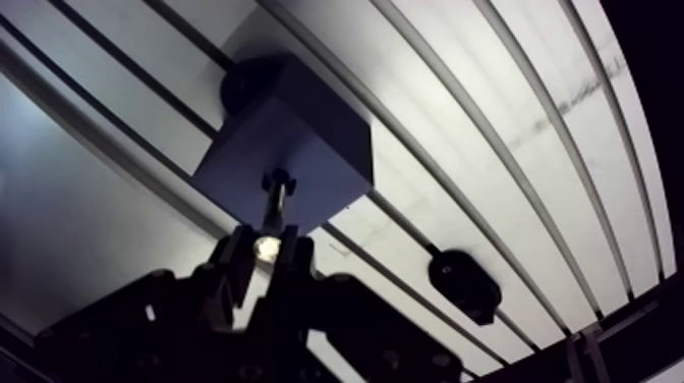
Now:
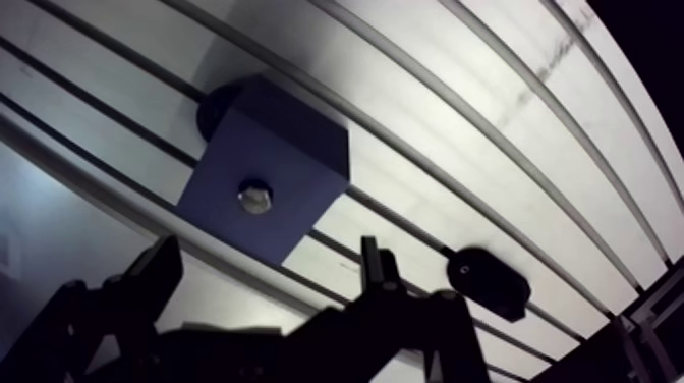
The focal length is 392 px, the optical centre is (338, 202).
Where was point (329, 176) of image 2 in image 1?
[354, 178]
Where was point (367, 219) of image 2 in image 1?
[366, 209]
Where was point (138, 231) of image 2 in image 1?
[131, 183]
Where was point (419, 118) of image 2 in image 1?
[439, 125]
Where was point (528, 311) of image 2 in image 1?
[496, 317]
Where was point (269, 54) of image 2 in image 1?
[305, 33]
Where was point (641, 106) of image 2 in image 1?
[643, 154]
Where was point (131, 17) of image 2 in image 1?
out of view
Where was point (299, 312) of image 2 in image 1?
hidden
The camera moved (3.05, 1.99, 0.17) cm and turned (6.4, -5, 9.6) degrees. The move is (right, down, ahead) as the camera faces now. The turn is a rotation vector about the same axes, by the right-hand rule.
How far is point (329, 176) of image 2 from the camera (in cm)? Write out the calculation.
In image 1: (354, 178)
Lens distortion: small
Without the rotation = (354, 178) rotated by (-6.4, 5, -9.6) degrees = (388, 216)
Disparity in x = 388 − 329 = 59 px
Pixels from centre = 388 − 338 = 50 px
Depth = (focal length × move right − pixels from centre × move ahead) / disparity = (392 × 3.05 − 50 × 0.17) / 59 = (1195.6 − 8.5) / 59 = 1187.1 / 59 = 20.1 cm
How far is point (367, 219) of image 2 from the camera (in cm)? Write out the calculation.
In image 1: (366, 209)
Lens distortion: small
Without the rotation = (366, 209) rotated by (-6.4, 5, -9.6) degrees = (405, 245)
Disparity in x = 405 − 367 = 38 px
Pixels from centre = 405 − 338 = 67 px
Depth = (focal length × move right − pixels from centre × move ahead) / disparity = (392 × 3.05 − 67 × 0.17) / 38 = (1195.6 − 11.39) / 38 = 1184.21 / 38 = 31.2 cm
